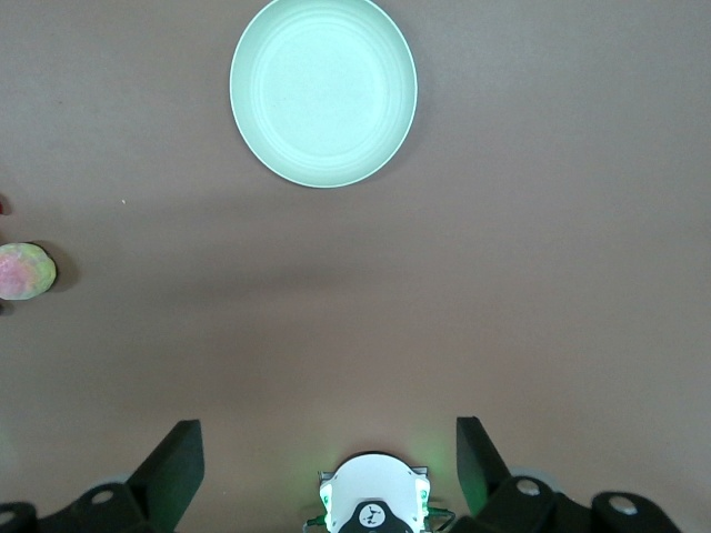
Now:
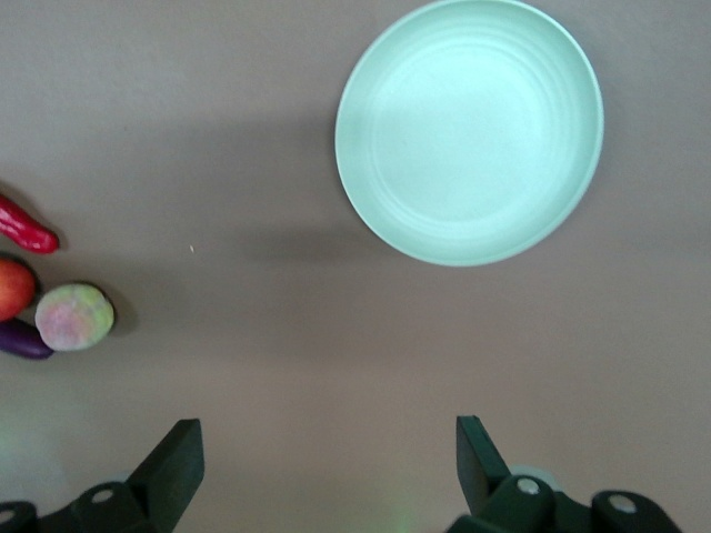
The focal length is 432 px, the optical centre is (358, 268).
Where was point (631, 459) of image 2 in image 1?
[494, 343]
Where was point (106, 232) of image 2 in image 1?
[46, 194]
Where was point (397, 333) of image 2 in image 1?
[299, 257]
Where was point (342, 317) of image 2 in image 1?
[254, 247]
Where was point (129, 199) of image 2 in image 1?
[66, 162]
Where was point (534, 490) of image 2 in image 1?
on the gripper
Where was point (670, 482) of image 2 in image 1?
[525, 359]
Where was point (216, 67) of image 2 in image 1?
[134, 48]
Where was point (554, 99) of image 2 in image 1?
[385, 59]
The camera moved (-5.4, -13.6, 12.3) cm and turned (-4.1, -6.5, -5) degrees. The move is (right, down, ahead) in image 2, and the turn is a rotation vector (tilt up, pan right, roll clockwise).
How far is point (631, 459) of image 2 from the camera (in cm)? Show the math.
Same point in image 1: (494, 343)
Lens distortion: small
Without the rotation = (494, 343) rotated by (4.1, 6.5, 5) degrees = (542, 328)
Parallax in y = 328 - 459 = -131 px
Pixels from centre = 328 - 268 = 60 px
Depth = (focal length * move down - pixels from centre * move ahead) / parallax = (432 * (-13.6) - 60 * 12.3) / (-131) = (-5875.2 - 738) / (-131) = -6613.2 / (-131) = 50.5 cm
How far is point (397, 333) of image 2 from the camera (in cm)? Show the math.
Same point in image 1: (299, 257)
Lens distortion: small
Without the rotation = (299, 257) rotated by (4.1, 6.5, 5) degrees = (351, 223)
Parallax in y = 223 - 333 = -110 px
Pixels from centre = 223 - 268 = -45 px
Depth = (focal length * move down - pixels from centre * move ahead) / parallax = (432 * (-13.6) - (-45) * 12.3) / (-110) = (-5875.2 - (-553.5)) / (-110) = -5321.7 / (-110) = 48.4 cm
